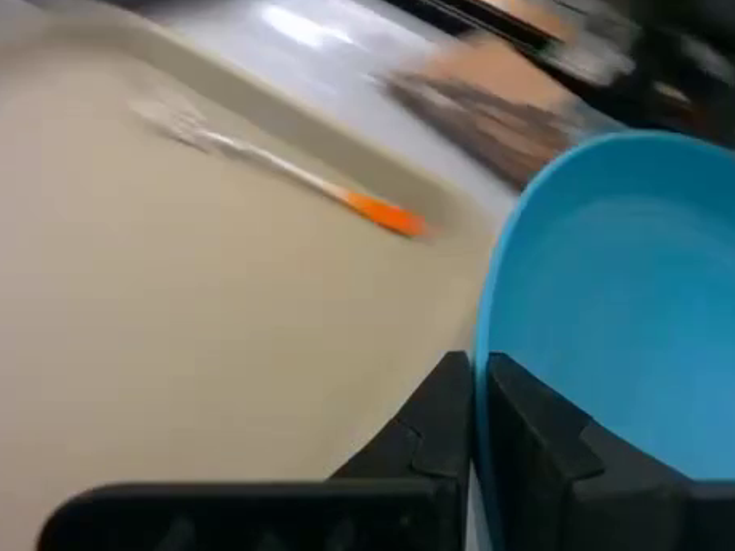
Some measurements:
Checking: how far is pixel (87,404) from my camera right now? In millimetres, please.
225
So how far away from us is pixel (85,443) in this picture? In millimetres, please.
215
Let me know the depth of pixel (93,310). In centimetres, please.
25.3
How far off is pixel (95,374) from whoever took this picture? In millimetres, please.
234
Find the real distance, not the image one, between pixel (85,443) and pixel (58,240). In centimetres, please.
11.0
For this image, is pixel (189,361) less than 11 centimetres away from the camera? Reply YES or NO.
NO
